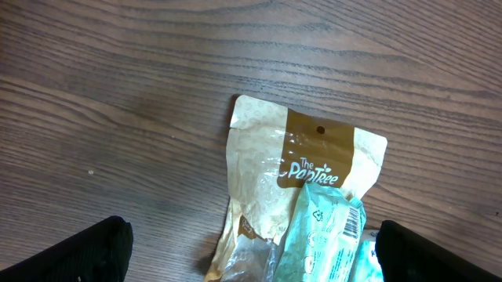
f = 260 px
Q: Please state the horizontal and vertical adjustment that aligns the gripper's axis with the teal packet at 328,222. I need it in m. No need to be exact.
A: 0.06m right / 0.07m down
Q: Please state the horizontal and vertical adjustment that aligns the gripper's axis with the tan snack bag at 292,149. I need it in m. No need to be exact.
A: 0.03m right / 0.02m down
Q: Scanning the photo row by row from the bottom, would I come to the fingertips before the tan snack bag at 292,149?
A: yes
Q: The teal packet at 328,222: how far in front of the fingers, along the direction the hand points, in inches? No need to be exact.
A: 3in
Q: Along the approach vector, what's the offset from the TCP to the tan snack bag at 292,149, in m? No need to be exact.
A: 0.11m
